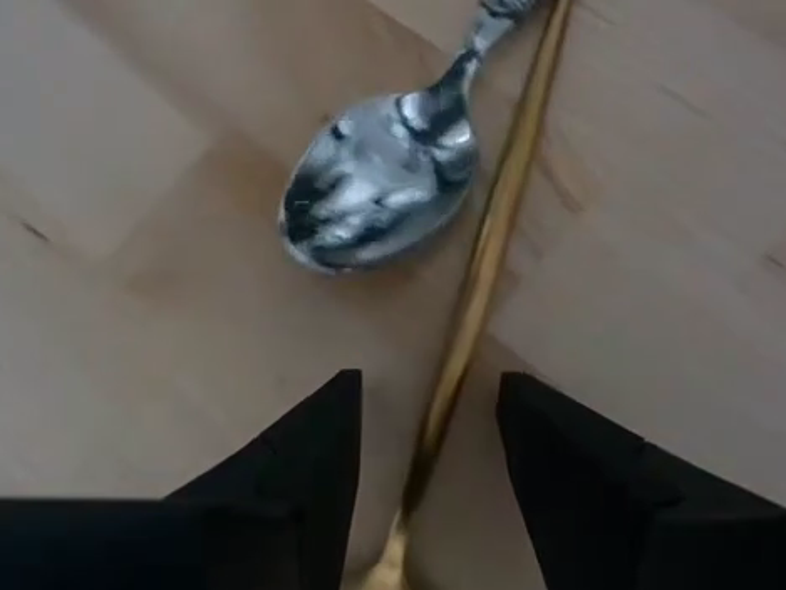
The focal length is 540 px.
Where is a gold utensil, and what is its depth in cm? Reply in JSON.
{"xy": [491, 240], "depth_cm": 11.5}
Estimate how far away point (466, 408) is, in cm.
10.9
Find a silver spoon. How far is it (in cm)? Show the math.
Position in the image: (382, 175)
Edge pixels: (388, 95), (465, 191)
Size in pixels = sqrt((465 - 388)^2 + (191 - 95)^2) = 123 px
Actual size: about 2.6 cm
Depth = focal length * actual size / size in pixels = 540 * 2.6 / 123 = 11.4 cm
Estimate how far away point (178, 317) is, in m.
0.120
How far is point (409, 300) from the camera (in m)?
0.116
